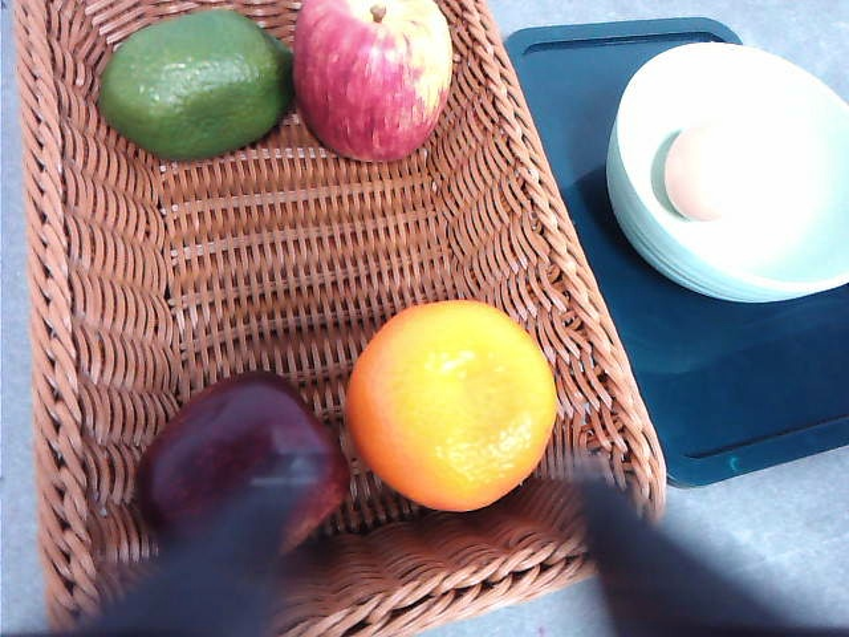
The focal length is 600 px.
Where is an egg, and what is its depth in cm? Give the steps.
Pixel: (732, 166)
Edges: (663, 172), (798, 162)
Size in the image = √((798 − 663)² + (172 − 162)²) = 135 px
Physical size ≈ 7.4 cm
Depth = focal length × physical size ÷ size in the image = 600 × 7.4 ÷ 135 = 32.9 cm
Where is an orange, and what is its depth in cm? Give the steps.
Pixel: (453, 401)
Edges: (380, 331), (525, 477)
Size in the image = √((525 − 380)² + (477 − 331)²) = 206 px
Physical size ≈ 7.2 cm
Depth = focal length × physical size ÷ size in the image = 600 × 7.2 ÷ 206 = 21.0 cm
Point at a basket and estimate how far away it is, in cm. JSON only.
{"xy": [267, 255], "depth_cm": 27.4}
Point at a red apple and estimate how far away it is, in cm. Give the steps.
Pixel: (373, 59)
Edges: (295, 80), (450, 80)
Size in the image = 450 − 295 = 155 px
Physical size ≈ 6.7 cm
Depth = focal length × physical size ÷ size in the image = 600 × 6.7 ÷ 155 = 25.9 cm
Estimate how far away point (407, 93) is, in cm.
25.2
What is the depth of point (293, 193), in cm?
28.9
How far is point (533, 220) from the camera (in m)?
0.25
